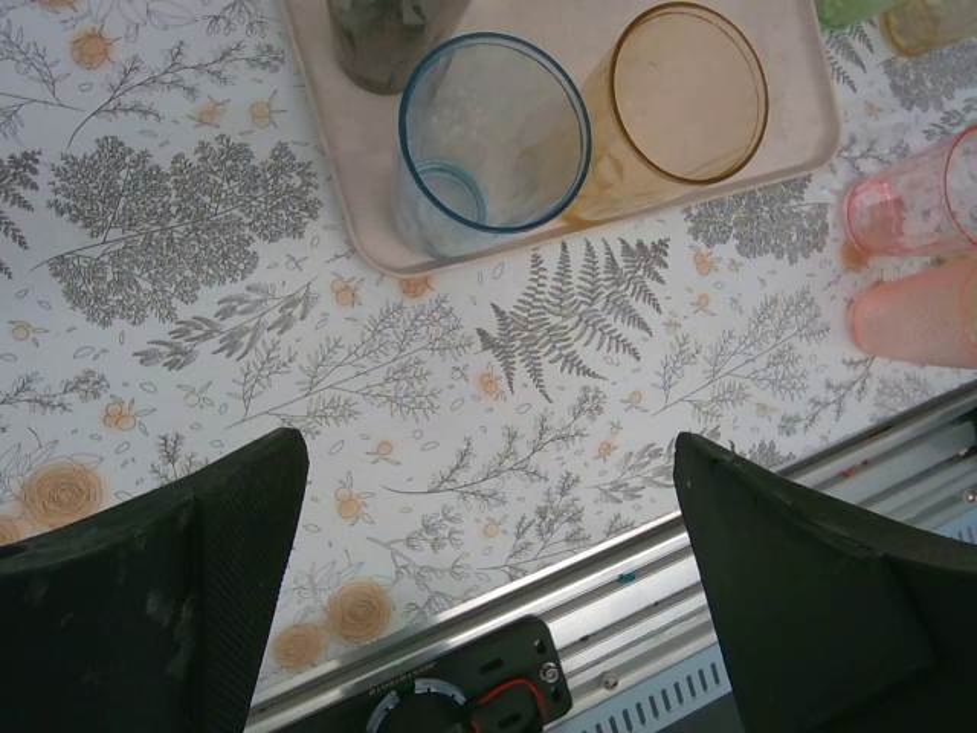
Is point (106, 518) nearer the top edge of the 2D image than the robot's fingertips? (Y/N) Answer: N.
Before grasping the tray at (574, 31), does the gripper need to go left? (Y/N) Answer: N
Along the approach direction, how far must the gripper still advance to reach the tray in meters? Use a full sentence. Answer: Moving straight along its axis, the tool tip reaches the level of the tray after 0.355 meters.
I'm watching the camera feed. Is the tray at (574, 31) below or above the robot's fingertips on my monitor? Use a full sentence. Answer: The tray at (574, 31) appears above the robot's fingertips in the picture.
